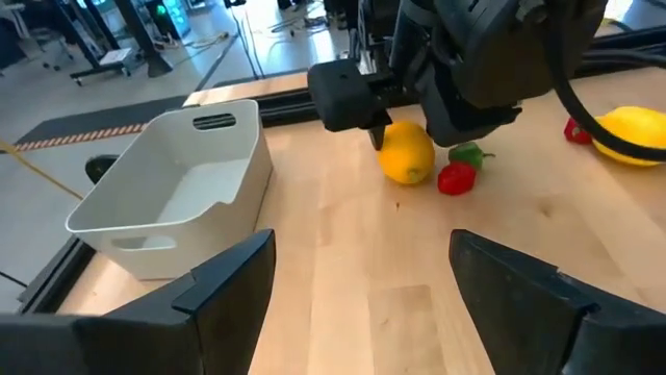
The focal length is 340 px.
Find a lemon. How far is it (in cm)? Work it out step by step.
Location: (406, 155)
Endpoints: (405, 122), (405, 183)
Apparent size = 183 − 122 = 61 px
Real size ≈ 6.2 cm
Distance from the camera = focal length × real size ÷ apparent size = 340 × 6.2 ÷ 61 = 34.6 cm
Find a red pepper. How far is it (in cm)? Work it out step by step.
Location: (456, 177)
Endpoints: (438, 176), (474, 180)
Apparent size = √((474 − 438)² + (180 − 176)²) = 36 px
Real size ≈ 3.5 cm
Distance from the camera = focal length × real size ÷ apparent size = 340 × 3.5 ÷ 36 = 33.1 cm
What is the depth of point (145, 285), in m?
0.325
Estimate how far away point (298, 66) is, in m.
2.935
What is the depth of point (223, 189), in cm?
41.3
